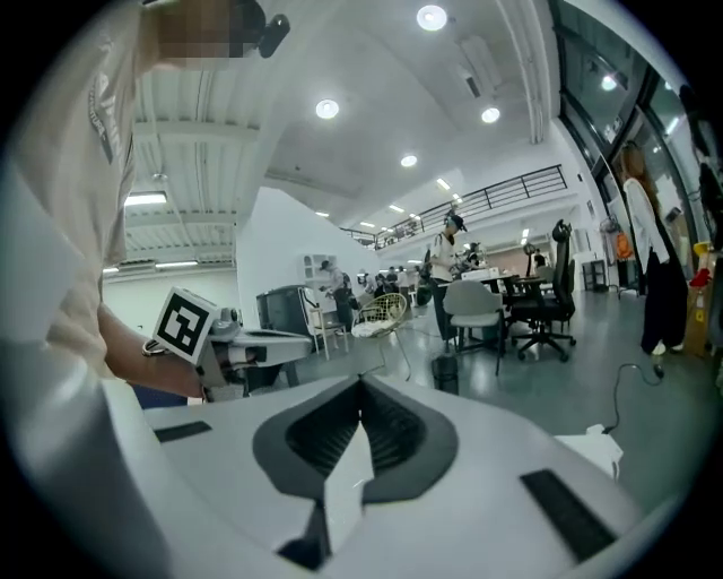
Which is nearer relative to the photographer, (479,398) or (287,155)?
(479,398)

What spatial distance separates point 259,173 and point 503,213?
5.82 m

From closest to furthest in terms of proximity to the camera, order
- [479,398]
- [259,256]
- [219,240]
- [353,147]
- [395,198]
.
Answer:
[479,398]
[259,256]
[219,240]
[353,147]
[395,198]

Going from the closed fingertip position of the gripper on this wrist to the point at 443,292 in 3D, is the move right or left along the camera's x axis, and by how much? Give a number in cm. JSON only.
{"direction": "right", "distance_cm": 92.8}

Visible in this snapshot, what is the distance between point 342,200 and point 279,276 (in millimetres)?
5482

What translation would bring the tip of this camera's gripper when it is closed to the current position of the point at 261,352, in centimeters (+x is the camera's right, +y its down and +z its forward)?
(-11.3, 2.0, 7.2)

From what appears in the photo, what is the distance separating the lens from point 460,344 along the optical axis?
1636 millimetres

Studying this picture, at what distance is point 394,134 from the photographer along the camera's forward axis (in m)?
3.99

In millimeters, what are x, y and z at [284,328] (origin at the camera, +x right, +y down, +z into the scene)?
(-1127, 538, 2275)

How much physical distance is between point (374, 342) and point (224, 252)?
14.232 feet

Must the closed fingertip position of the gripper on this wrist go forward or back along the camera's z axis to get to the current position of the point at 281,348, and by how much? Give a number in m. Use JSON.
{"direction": "forward", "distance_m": 0.087}

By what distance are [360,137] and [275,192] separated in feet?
10.17

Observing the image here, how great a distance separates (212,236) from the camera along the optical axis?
309.7 cm

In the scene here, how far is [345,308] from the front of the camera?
11.342 ft

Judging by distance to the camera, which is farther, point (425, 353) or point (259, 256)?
point (259, 256)

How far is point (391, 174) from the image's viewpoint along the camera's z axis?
5.74 metres

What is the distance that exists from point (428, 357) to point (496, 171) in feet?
20.30

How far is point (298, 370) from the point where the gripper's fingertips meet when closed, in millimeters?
2169

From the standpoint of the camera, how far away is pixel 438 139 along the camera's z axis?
13.423 feet

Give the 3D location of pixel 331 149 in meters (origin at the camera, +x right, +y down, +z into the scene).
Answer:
(-1.001, -4.448, 4.448)

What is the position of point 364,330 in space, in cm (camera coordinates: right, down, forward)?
(0.8, 32.7, 137.0)

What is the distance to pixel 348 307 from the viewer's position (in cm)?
347.2

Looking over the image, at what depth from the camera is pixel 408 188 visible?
640.4 centimetres

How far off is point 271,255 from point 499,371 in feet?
12.61

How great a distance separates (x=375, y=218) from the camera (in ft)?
26.25

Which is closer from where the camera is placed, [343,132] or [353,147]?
[343,132]

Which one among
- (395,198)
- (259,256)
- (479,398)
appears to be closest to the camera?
(479,398)
